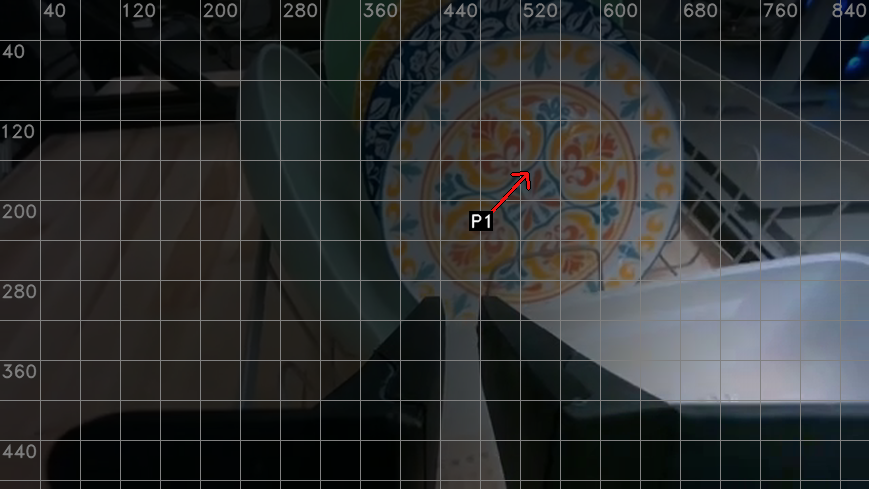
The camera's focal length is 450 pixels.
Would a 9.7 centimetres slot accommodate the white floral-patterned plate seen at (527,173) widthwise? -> Nope
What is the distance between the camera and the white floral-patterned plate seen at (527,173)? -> About 28.5 centimetres
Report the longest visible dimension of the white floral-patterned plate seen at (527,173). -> About 19.2 centimetres
